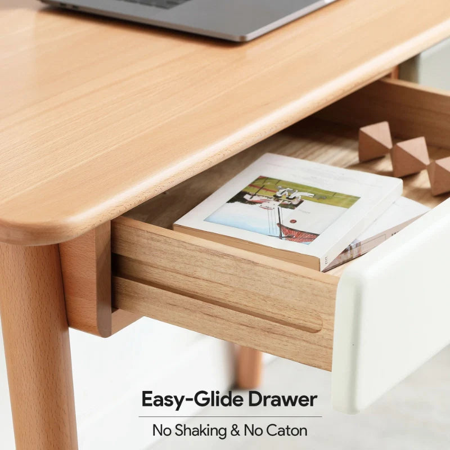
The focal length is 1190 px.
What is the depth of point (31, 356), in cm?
95.9
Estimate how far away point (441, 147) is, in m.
1.219
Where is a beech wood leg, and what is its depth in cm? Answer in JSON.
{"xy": [249, 368], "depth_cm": 164.5}
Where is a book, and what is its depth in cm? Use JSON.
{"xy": [293, 208], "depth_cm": 102.7}
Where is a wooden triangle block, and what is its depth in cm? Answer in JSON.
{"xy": [409, 157], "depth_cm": 112.1}
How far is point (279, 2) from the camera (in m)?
1.175
